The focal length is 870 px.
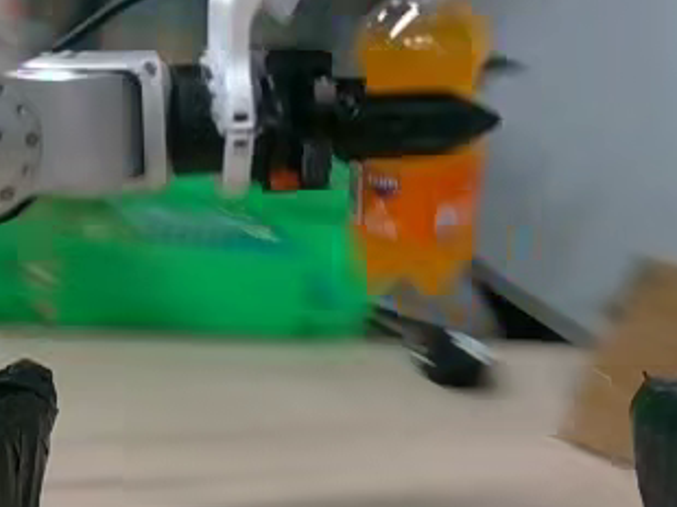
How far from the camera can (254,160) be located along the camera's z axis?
1.216ft

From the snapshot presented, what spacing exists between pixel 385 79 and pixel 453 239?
7.9cm

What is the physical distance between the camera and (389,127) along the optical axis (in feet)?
1.25

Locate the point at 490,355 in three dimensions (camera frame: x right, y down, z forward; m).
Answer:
(0.123, 0.084, 0.713)

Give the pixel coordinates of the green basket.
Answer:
[199, 267]

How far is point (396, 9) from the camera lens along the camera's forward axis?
0.39m

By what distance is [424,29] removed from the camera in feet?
1.27

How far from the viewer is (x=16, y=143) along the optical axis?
0.32 meters

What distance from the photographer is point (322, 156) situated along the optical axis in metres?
0.38

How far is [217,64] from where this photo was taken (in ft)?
1.21

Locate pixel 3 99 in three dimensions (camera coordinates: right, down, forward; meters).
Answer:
(-0.123, -0.057, 0.314)

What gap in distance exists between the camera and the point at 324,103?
0.37m

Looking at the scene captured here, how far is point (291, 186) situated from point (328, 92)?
43mm
